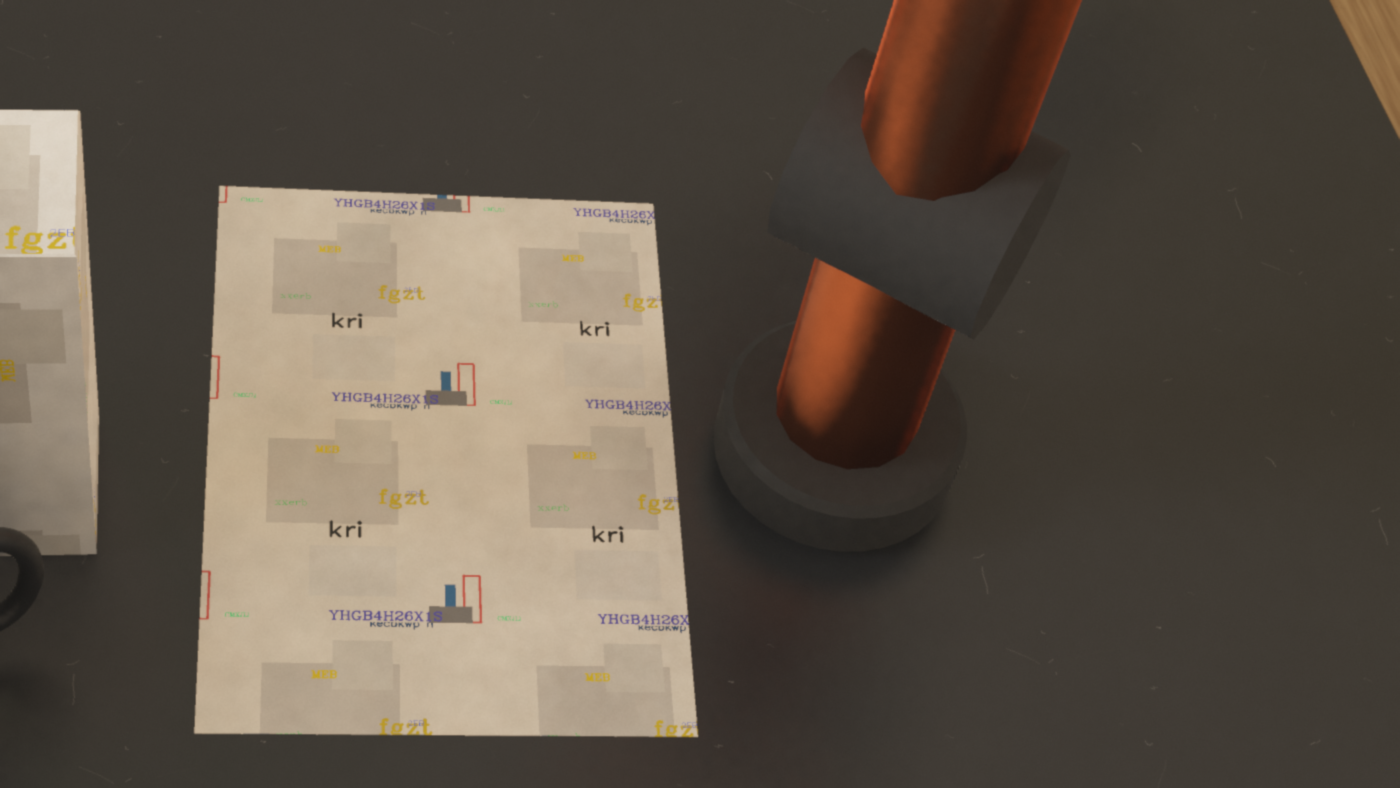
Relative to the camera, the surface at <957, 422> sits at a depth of 1.170 metres.
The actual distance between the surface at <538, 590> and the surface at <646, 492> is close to 0.074 metres.
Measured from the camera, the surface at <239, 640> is 1.087 metres away.
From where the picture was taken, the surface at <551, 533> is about 1.143 metres away.
